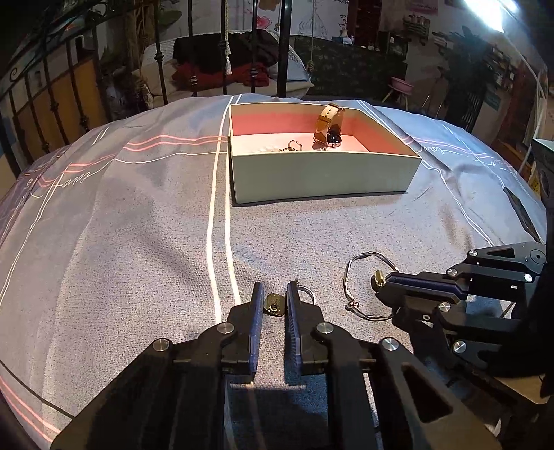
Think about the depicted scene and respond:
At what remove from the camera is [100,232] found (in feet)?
0.477

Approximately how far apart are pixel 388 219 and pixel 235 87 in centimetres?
125.5

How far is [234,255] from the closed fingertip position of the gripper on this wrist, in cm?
3.7

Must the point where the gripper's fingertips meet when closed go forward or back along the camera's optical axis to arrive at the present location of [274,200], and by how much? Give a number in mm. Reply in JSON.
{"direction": "forward", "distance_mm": 58}

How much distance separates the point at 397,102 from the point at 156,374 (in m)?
3.409

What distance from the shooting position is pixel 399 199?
0.205 m

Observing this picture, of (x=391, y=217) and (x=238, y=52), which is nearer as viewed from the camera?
(x=391, y=217)

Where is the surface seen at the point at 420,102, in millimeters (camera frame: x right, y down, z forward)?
(1998, -1816, 2036)

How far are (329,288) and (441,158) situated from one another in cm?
33.7

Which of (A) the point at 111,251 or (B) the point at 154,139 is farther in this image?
(B) the point at 154,139

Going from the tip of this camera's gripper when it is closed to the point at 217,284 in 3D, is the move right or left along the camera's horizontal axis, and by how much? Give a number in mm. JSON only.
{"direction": "left", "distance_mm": 36}

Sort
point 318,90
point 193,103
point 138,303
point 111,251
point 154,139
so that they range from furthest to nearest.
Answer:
1. point 318,90
2. point 193,103
3. point 154,139
4. point 111,251
5. point 138,303

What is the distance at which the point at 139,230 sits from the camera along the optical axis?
5.77 inches

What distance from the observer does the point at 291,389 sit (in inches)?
3.41

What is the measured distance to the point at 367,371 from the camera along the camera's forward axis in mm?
63

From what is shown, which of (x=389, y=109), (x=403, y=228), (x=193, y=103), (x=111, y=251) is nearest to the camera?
(x=111, y=251)

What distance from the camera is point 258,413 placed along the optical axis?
0.076m

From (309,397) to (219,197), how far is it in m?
0.168

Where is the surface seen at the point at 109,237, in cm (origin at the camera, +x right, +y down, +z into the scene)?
(-14.5, 0.4, 14.2)

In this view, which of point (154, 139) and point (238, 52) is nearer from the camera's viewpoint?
point (154, 139)

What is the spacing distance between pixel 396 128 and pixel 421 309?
0.386 metres

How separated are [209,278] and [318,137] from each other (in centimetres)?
23.0

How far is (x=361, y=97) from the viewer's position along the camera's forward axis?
2.190 meters

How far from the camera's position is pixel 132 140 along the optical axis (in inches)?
9.57

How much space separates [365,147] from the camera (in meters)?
0.284

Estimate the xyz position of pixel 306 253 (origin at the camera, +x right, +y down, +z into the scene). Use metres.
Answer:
(0.021, 0.014, 0.149)

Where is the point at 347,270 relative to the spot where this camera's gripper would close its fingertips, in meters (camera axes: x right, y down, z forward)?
(0.049, -0.009, 0.010)
